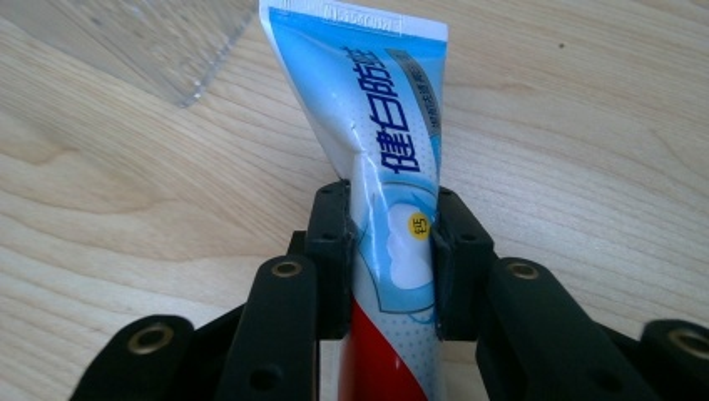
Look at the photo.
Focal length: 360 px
[request] which is nearer, the toothpaste tube @ (368, 126) or point (614, 283)
Use a full sentence.
[reply] Of the two, the toothpaste tube @ (368, 126) and point (614, 283), the one nearest the camera is the toothpaste tube @ (368, 126).
[request] From where this photo was taken, how far away is point (35, 373)? Round it. Use a full sentence.
[reply] From the lens, point (35, 373) is about 13 centimetres away.
[request] Determine whether point (611, 72) is located at a distance greater than 6.9 centimetres from the camera. Return a boolean.
[reply] True
[request] What depth does the camera see point (450, 294) at? Round it. Use a full sentence.
[reply] Point (450, 294) lies at roughly 8 centimetres from the camera.
[request] Could you estimate how far point (59, 381) is from the camera? Round it. Use a full sentence.
[reply] Point (59, 381) is at a depth of 13 centimetres.
[request] Out of point (353, 274) and point (504, 94), which is closer in? Use a full sentence.
[reply] When point (353, 274) and point (504, 94) are compared by distance to the camera, the closer is point (353, 274).
[request] Give the 3D distance separating the toothpaste tube @ (368, 126) and point (504, 94). Round it. Use a full sentence.
[reply] The toothpaste tube @ (368, 126) and point (504, 94) sit about 8 centimetres from each other.
